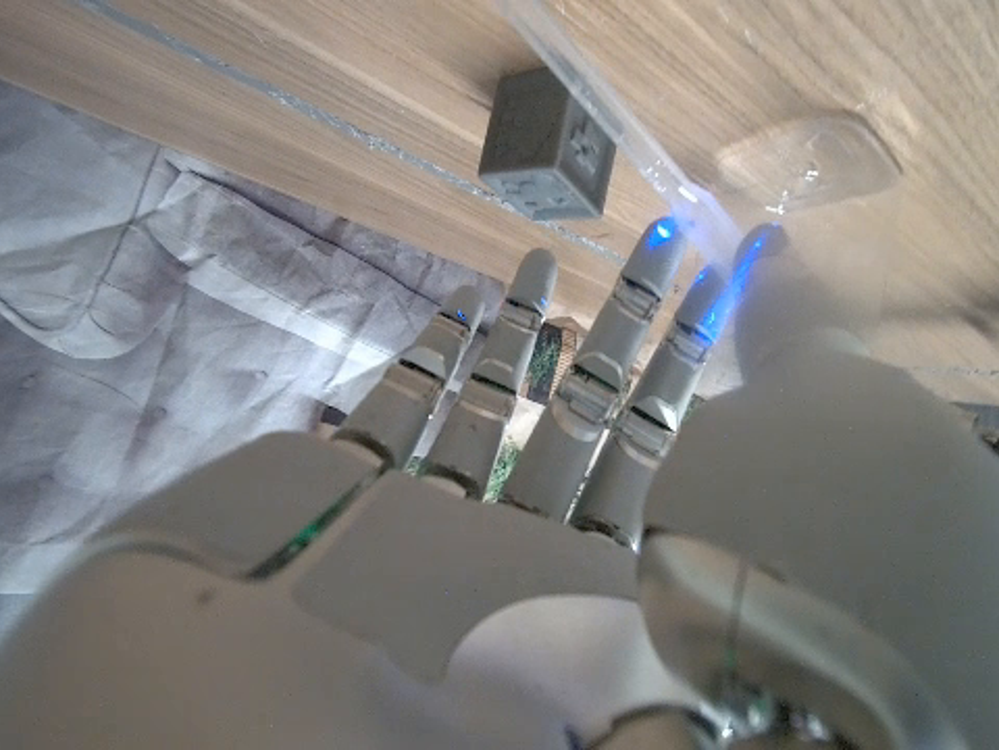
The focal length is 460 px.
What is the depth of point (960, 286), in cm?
37.0
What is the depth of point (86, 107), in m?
0.445
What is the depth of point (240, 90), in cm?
34.4
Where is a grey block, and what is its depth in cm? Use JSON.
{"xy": [546, 157], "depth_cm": 23.5}
